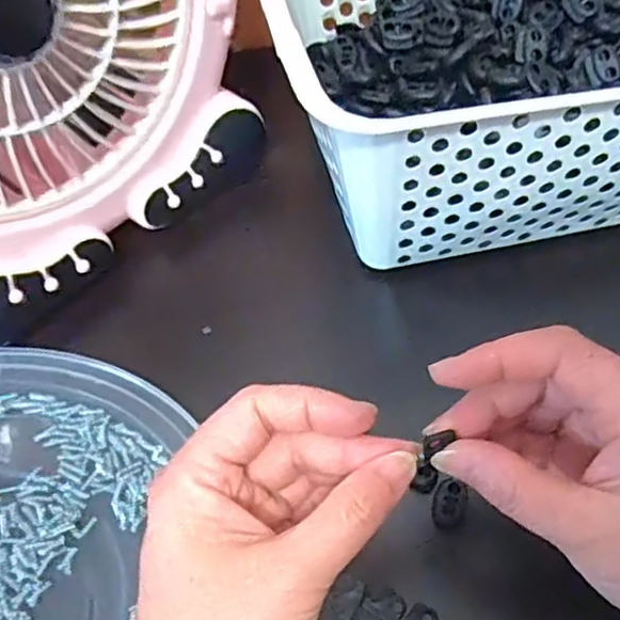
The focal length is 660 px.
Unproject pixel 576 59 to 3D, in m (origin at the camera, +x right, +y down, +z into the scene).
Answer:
(0.153, -0.142, 0.374)

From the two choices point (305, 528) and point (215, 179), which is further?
point (215, 179)

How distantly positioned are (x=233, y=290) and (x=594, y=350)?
262mm

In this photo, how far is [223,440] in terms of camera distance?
219mm

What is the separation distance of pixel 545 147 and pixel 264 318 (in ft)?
0.66

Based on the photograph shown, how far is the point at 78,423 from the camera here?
32.9 cm

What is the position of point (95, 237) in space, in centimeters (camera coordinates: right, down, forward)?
(-10.8, -3.5, 37.3)

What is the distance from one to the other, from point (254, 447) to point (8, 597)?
0.466 ft

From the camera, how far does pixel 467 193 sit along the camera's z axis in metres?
0.32

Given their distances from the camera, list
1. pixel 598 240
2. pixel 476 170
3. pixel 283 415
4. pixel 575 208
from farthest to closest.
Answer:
1. pixel 598 240
2. pixel 575 208
3. pixel 476 170
4. pixel 283 415

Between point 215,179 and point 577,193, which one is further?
point 215,179

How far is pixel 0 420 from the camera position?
334 mm

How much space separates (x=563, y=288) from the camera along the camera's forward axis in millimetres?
380

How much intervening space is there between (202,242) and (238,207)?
0.03 metres

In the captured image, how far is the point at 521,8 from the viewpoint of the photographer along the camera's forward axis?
40.6cm

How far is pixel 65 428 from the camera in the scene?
328 mm

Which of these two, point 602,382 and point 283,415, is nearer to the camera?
point 602,382

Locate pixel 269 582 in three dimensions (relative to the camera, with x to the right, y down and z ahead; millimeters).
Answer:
(-12, 80, 190)

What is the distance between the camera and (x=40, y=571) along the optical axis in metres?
0.29

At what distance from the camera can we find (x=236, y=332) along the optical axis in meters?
0.42

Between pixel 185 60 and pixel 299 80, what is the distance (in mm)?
105

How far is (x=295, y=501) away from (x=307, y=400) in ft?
0.15

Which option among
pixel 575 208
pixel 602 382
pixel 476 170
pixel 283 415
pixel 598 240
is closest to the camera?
pixel 602 382
